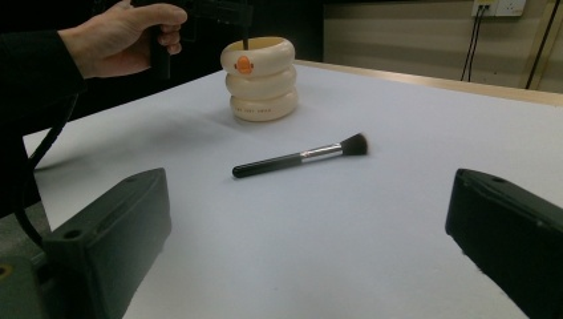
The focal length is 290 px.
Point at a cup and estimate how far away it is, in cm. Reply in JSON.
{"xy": [260, 79], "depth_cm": 37.3}
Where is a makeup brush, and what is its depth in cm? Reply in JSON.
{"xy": [352, 146], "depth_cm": 31.1}
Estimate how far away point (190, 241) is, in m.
0.239
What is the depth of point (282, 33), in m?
1.345
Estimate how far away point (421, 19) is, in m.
1.382
